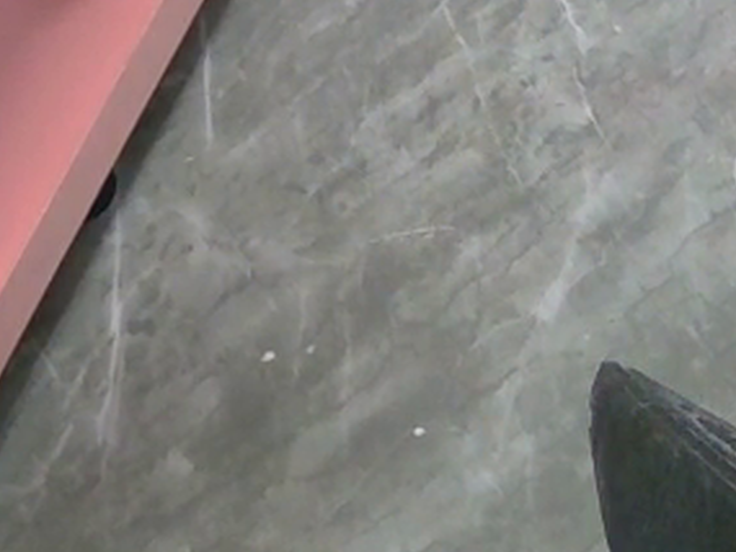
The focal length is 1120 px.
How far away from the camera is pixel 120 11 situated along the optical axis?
1.007 ft

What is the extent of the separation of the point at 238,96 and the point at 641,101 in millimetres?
112

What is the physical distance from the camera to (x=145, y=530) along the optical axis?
26.8 centimetres

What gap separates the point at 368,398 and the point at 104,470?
0.071 metres

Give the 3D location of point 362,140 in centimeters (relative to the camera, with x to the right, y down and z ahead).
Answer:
(-0.2, -3.6, 29.7)

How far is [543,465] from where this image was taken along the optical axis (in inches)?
9.64

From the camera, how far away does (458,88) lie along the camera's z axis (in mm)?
294

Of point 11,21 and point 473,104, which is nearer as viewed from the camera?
point 473,104

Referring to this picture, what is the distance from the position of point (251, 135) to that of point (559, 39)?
8.7 cm

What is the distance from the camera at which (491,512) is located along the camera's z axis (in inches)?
9.61

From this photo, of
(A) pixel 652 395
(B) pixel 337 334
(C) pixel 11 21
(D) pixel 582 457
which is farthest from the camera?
(C) pixel 11 21

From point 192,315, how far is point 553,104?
107 millimetres

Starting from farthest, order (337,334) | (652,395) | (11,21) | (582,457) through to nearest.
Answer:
1. (11,21)
2. (337,334)
3. (582,457)
4. (652,395)

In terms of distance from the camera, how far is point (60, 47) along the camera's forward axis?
308 millimetres

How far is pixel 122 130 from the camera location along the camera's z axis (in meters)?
0.302

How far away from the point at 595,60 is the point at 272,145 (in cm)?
8.8

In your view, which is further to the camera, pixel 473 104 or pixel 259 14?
pixel 259 14

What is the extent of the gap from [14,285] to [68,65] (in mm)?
66

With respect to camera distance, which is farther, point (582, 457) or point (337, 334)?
point (337, 334)

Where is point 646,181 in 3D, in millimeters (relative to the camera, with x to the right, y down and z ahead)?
(65, -22, 265)

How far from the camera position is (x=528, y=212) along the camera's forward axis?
0.273 meters

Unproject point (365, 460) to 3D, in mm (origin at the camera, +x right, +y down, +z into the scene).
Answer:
(-1, 42, 258)

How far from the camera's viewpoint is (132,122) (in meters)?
0.306
